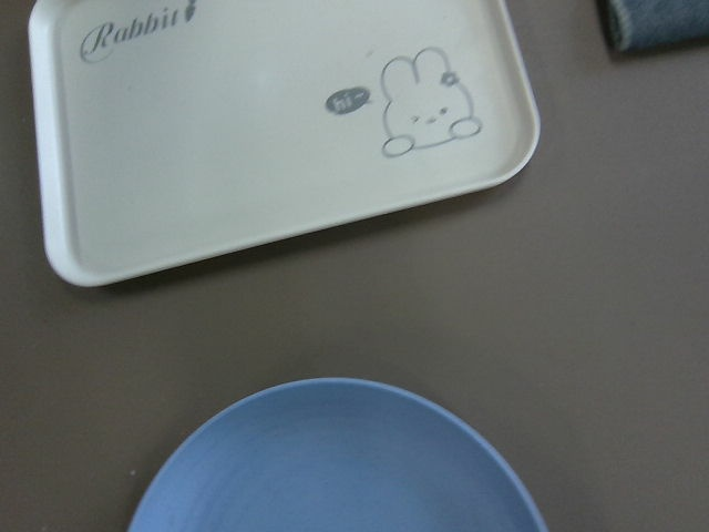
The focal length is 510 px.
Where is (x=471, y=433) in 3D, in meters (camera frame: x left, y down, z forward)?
(-0.057, 0.084, 0.254)

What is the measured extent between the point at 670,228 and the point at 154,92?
0.329 metres

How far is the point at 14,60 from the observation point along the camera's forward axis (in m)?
0.365

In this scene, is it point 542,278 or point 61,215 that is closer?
point 542,278

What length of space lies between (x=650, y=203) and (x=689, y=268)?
0.041m

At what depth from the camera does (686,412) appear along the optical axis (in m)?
0.266

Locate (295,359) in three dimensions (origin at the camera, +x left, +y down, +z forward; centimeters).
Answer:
(3.5, 5.6, 29.9)

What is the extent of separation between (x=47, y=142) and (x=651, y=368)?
395 millimetres

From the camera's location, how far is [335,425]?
276 mm

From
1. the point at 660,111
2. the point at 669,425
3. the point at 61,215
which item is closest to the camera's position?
the point at 669,425

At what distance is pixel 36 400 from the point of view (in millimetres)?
316

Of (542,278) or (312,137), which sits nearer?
(542,278)

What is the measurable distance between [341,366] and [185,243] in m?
0.124

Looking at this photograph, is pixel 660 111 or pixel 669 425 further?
pixel 660 111

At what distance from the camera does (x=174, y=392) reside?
0.305m

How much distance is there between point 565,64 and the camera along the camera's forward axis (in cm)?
30.7

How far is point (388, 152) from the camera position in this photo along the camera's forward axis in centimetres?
31.2

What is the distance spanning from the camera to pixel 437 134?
0.309m

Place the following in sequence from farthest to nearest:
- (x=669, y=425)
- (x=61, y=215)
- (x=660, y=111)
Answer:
(x=61, y=215) → (x=660, y=111) → (x=669, y=425)

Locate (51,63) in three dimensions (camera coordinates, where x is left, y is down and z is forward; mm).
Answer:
(212, -140, 356)

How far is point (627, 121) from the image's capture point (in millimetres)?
297

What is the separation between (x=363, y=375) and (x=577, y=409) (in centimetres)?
11.6
